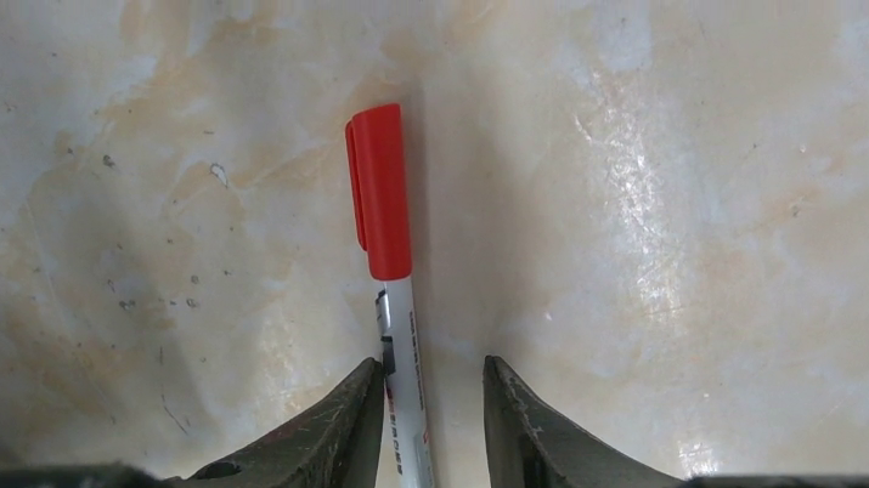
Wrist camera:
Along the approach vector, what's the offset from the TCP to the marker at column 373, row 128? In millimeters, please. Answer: About 27 mm along the axis.
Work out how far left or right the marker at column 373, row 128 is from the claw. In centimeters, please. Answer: Best guess: 1.3 cm left.
